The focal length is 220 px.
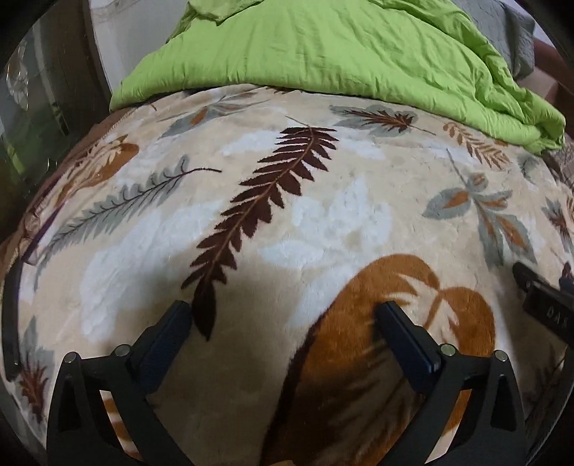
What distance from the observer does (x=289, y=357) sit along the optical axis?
91mm

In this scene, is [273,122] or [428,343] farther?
[273,122]

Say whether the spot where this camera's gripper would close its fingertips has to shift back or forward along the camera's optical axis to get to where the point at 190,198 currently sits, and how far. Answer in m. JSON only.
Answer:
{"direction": "forward", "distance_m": 0.026}

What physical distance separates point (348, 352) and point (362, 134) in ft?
0.75

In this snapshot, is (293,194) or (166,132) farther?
(166,132)

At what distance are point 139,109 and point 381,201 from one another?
510mm

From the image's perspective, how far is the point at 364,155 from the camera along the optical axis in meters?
0.20

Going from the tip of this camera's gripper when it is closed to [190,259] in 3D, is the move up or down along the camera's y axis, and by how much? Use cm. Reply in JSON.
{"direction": "up", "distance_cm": 2.3}

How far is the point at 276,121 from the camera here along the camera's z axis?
0.764 ft

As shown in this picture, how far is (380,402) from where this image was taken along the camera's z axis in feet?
0.24

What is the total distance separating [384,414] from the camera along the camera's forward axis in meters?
0.07

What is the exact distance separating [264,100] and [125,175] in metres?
0.23

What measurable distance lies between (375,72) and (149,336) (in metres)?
0.47

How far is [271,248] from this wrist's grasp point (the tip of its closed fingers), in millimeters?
30

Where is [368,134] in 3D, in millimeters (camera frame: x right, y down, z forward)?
(96, -121, 224)

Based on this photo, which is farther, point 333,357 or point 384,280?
point 384,280

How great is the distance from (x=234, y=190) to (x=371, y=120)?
0.721 ft

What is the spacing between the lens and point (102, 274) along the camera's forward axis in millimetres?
120

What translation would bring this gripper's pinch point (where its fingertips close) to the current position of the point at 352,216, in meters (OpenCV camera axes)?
(0.047, -0.050, 0.018)

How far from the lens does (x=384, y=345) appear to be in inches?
3.65

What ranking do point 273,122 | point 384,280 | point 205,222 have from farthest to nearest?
point 273,122, point 205,222, point 384,280

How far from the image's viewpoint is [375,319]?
0.335ft

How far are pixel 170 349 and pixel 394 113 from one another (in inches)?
15.19

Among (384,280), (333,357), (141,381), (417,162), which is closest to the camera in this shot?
(141,381)

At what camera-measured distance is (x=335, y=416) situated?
72mm

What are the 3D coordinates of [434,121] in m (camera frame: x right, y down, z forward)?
(0.253, -0.200, 0.272)

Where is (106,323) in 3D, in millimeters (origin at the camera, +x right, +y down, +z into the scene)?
(-111, 53, 96)
